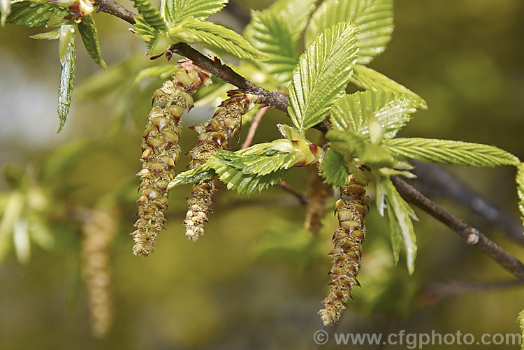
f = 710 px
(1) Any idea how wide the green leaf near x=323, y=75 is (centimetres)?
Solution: approximately 1.3 cm
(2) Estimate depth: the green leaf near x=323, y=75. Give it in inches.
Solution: approximately 6.9 in
